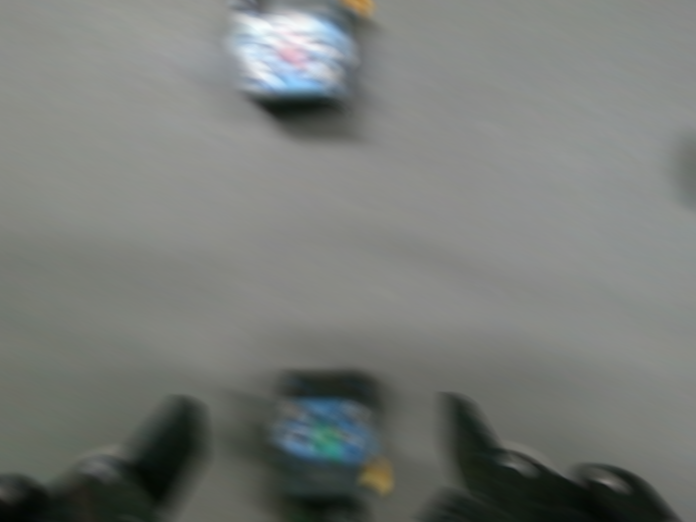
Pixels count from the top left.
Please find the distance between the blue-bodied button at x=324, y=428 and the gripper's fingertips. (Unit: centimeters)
1.2
